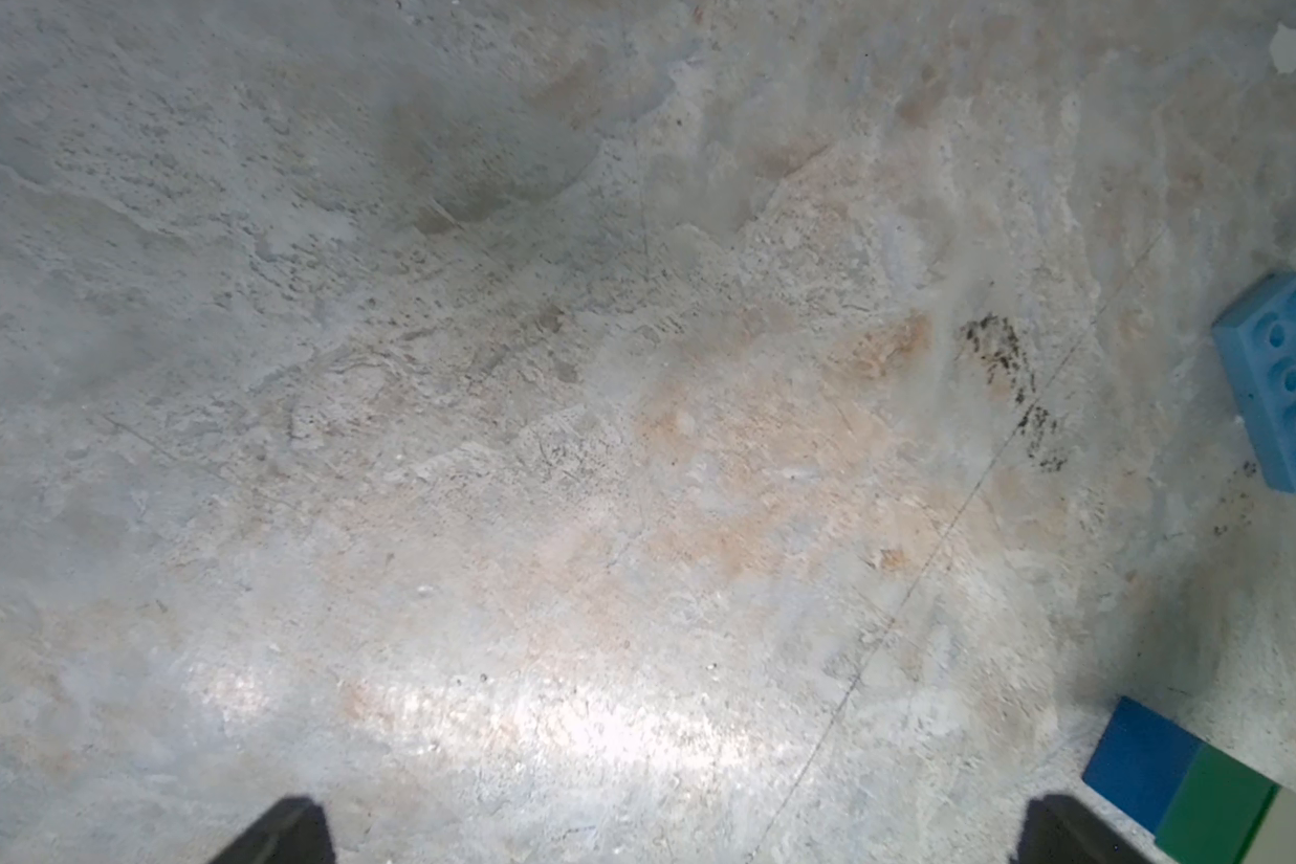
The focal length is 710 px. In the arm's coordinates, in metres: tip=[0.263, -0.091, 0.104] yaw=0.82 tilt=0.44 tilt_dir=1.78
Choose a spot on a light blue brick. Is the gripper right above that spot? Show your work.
Light blue brick: pixel (1288, 379)
Going straight down, the gripper lands at: (579, 579)
Gap right in the image ~ 0.232 m
Gap up in the image ~ 0.047 m
Image right, in the arm's axes = (cos(yaw), sin(yaw)) = (cos(0.82), sin(0.82)) = (0.682, 0.731)
Image up, in the arm's axes = (-sin(yaw), cos(yaw)) = (-0.731, 0.682)
Move = gap right * image right + gap up * image up = 0.232 * (0.682, 0.731) + 0.047 * (-0.731, 0.682) = (0.124, 0.202) m
Goal = tip + move = (0.263, -0.091) + (0.124, 0.202) = (0.387, 0.111) m
Distance to move = sqrt(0.124**2 + 0.202**2) = 0.237 m
Lined up (within 0.02 m)? 0.237 >= 0.02, so no
